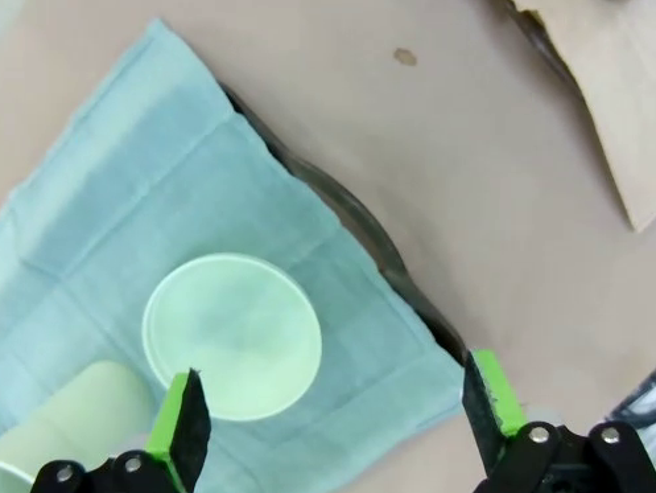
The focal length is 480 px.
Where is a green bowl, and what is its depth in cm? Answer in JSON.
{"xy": [232, 335], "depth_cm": 33.2}
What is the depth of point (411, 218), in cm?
32.7
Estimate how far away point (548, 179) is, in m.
0.316
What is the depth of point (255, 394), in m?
0.299
